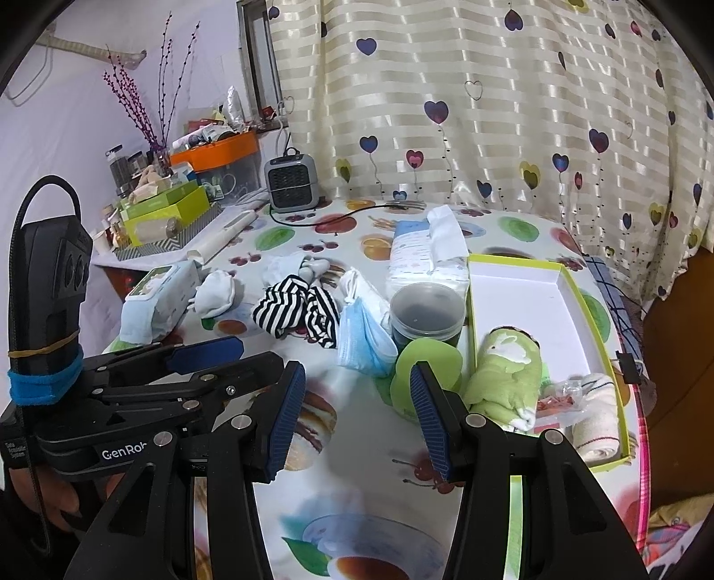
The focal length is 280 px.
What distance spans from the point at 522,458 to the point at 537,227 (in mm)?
537

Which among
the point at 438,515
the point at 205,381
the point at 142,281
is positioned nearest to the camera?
the point at 205,381

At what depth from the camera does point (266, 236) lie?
53.0cm

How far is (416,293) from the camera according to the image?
0.254m

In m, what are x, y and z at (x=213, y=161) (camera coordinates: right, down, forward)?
(-0.413, -0.403, 0.651)

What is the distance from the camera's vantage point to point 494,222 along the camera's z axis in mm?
480

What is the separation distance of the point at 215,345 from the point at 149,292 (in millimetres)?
239

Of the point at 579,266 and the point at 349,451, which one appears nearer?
the point at 349,451

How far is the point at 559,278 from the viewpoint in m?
0.312

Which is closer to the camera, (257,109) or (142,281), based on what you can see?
(142,281)

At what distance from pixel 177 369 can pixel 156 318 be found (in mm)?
212

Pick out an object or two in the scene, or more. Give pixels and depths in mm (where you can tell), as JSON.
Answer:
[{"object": "jar", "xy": [424, 312], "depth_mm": 235}, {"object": "small clear packet", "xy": [562, 395]}, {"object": "striped cloth", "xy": [297, 315], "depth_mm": 297}, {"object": "plush toy", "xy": [504, 375], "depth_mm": 178}, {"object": "green-rimmed box", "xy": [532, 305], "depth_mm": 298}, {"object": "rolled cloth", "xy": [598, 428]}]

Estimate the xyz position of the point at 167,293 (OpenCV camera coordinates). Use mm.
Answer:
(-266, -8, 324)

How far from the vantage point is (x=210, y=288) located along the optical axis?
0.340 meters

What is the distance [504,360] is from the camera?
0.194 m

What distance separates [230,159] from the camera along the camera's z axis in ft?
2.205

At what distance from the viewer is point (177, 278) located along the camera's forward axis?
13.80 inches

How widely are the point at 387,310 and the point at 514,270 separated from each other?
20.9cm
